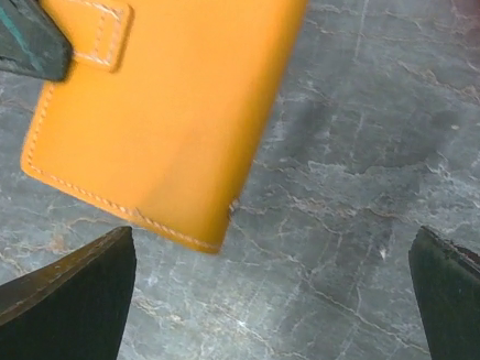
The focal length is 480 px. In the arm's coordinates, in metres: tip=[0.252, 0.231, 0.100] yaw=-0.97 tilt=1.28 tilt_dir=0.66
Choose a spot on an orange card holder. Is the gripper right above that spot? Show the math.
Orange card holder: at (177, 14)
Spot straight below the gripper: (312, 285)
Error right in the image ≈ -0.020 m
Error up in the image ≈ 0.059 m
Image right, in the arm's axes = (cos(yaw), sin(yaw)) = (cos(-0.97), sin(-0.97)) = (0.565, -0.825)
Image up, in the arm's axes = (-sin(yaw), cos(yaw)) = (0.825, 0.565)
Move = error right × image right + error up × image up = -0.020 × (0.565, -0.825) + 0.059 × (0.825, 0.565) = (0.037, 0.050) m
Target = tip + move = (0.252, 0.231) + (0.037, 0.050) = (0.289, 0.281) m
Length of the move = √(0.037² + 0.050²) = 0.062 m
Lined up (within 0.02 m)? 0.062 ≥ 0.02, so no
